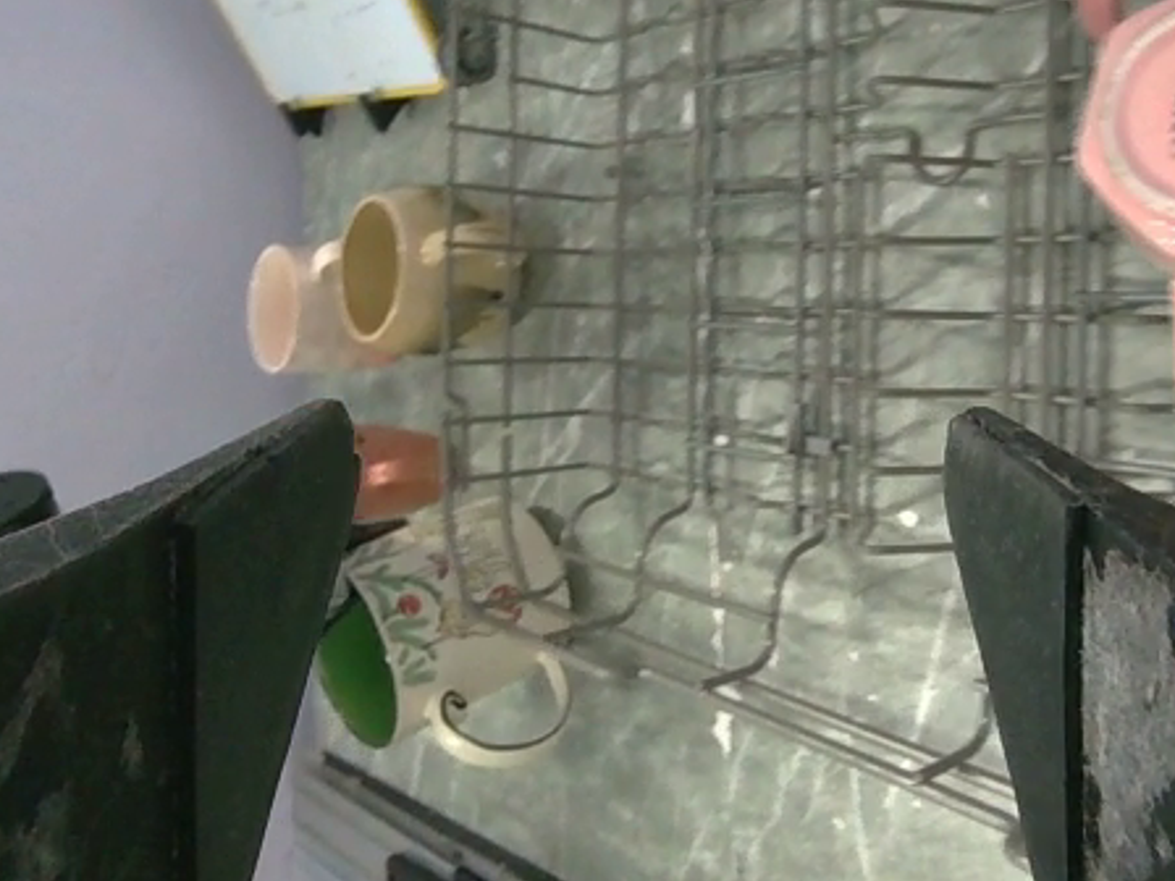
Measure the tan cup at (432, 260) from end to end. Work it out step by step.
Real span ≈ 9.2 cm
Endpoints: (432, 190), (432, 350)
Apparent span = 350 - 190 = 160 px
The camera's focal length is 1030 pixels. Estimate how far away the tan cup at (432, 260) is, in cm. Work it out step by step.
Distance = focal length × real span / apparent span = 1030 × 9.2 / 160 = 59.2 cm
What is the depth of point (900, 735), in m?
0.421
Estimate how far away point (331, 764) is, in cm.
83.8
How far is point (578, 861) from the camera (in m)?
0.582
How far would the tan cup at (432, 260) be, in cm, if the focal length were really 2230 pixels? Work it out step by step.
Distance = focal length × real span / apparent span = 2230 × 9.2 / 160 = 128.2 cm
